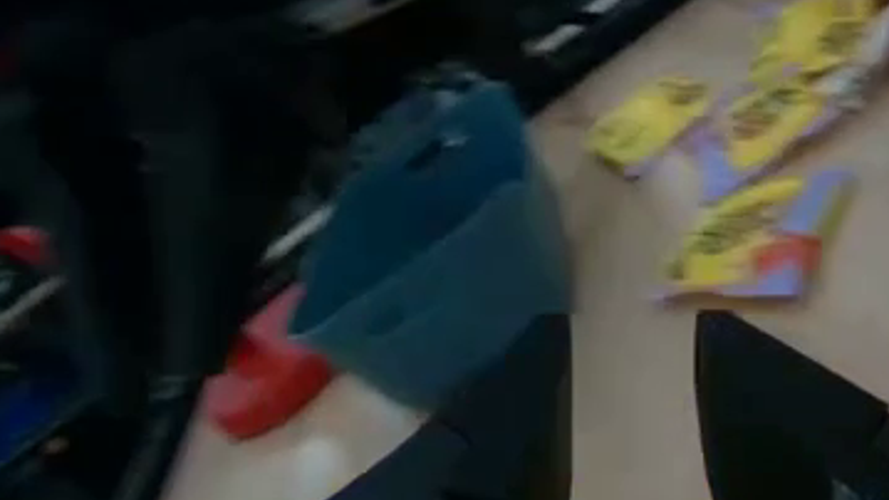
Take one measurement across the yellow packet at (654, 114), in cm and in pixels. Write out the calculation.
Real span ≈ 8.1 cm
Edge pixels: (604, 159), (695, 79)
Span in the image = √((695 − 604)² + (159 − 79)²) = 121 px
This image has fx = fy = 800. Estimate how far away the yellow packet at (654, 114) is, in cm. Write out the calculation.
Depth = focal length × real span ÷ span in the image = 800 × 8.1 ÷ 121 = 53.6 cm
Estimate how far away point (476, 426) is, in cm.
7.2
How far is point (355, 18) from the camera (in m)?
0.200
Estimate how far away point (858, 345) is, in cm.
28.1
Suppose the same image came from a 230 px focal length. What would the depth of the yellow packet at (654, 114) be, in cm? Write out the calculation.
Depth = focal length × real span ÷ span in the image = 230 × 8.1 ÷ 121 = 15.4 cm
